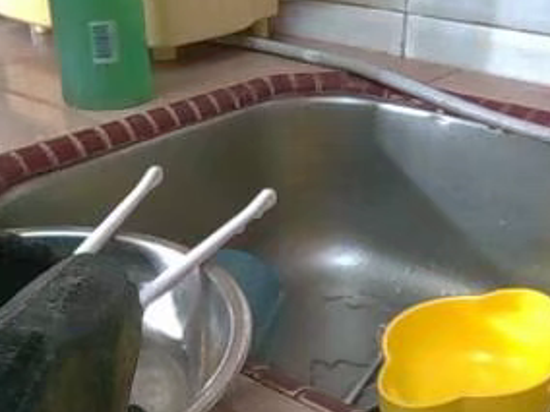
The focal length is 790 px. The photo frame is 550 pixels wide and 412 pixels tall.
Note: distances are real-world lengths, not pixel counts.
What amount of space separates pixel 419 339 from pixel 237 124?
21.0 centimetres

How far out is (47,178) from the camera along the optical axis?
46.4 centimetres

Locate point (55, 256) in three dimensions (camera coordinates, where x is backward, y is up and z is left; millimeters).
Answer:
(-274, -18, 76)

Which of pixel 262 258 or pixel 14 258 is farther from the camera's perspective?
pixel 262 258

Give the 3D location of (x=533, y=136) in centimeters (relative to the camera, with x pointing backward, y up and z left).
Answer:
(-50.7, 4.6, -17.2)

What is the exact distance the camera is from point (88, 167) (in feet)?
1.591

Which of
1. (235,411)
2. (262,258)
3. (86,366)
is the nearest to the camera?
(86,366)

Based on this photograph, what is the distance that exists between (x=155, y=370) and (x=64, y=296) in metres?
0.191

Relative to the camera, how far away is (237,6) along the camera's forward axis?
656 mm

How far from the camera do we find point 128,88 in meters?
0.533

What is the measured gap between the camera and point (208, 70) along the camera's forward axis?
2.051 ft

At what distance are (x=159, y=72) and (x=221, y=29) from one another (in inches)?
2.73

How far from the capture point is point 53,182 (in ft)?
1.529

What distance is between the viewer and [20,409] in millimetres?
67

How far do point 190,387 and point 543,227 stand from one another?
347 millimetres

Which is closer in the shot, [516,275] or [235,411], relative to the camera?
[235,411]

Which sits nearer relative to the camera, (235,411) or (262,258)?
(235,411)

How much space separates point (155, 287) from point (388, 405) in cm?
19.0

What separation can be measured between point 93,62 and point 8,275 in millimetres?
286

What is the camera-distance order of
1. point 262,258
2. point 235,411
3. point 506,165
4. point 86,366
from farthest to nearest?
point 262,258
point 506,165
point 235,411
point 86,366

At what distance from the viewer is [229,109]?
57.2 centimetres

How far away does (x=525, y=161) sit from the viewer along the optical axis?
51.9 cm

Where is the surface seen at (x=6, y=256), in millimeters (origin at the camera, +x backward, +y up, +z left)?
(-260, -17, 87)
